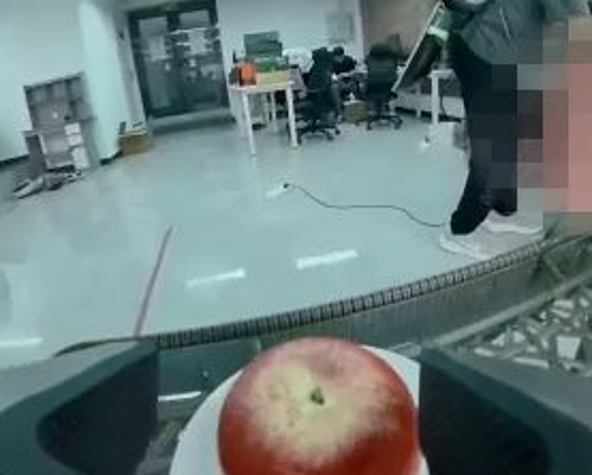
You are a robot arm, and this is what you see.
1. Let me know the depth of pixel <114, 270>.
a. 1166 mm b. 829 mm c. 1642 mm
c.
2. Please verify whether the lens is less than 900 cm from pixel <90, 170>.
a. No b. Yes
b.
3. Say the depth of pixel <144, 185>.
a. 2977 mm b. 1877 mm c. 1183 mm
a.
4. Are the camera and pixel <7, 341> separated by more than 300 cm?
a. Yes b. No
b.
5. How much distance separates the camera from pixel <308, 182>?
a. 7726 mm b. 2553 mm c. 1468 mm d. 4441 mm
b.
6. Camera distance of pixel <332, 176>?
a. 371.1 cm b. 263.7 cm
b.
